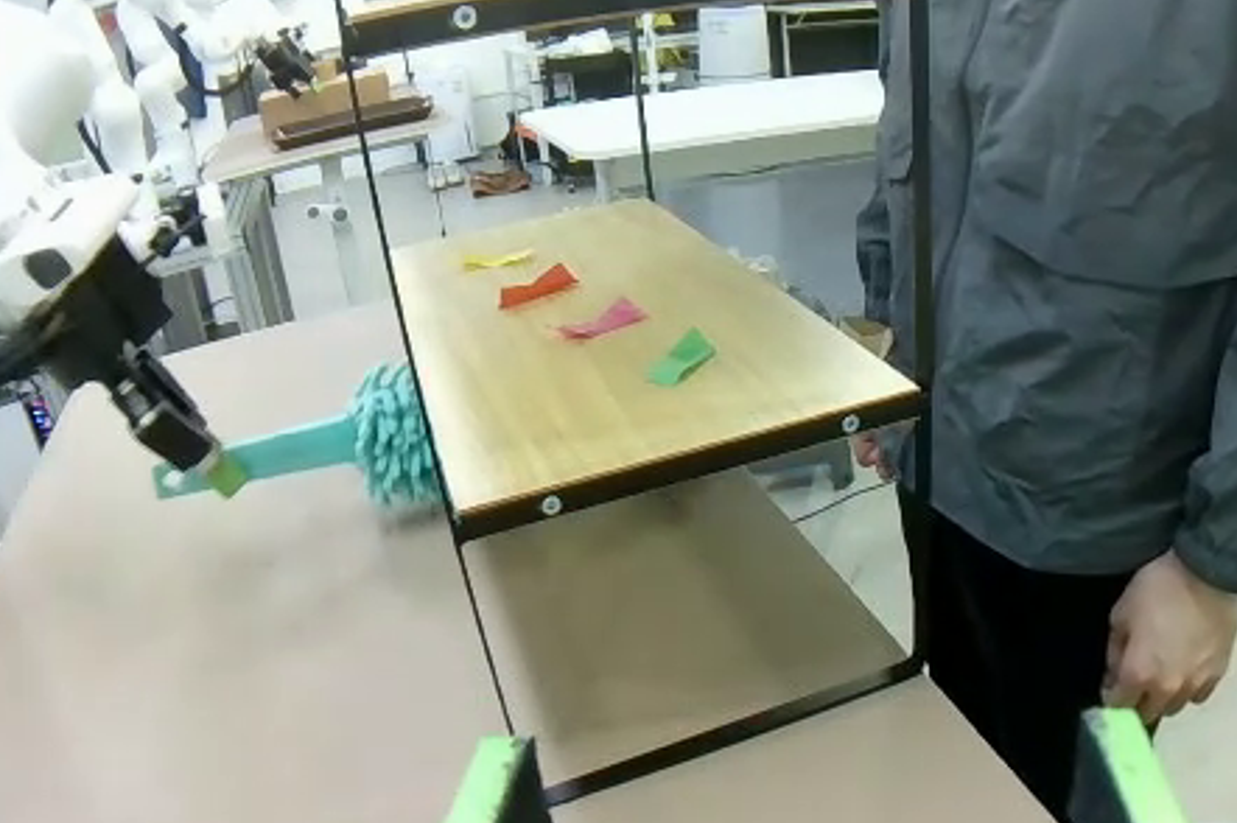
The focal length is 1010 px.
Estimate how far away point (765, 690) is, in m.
0.511
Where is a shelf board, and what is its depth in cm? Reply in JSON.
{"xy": [552, 426], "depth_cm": 42.7}
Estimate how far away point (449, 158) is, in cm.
592.4
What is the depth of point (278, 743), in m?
0.483
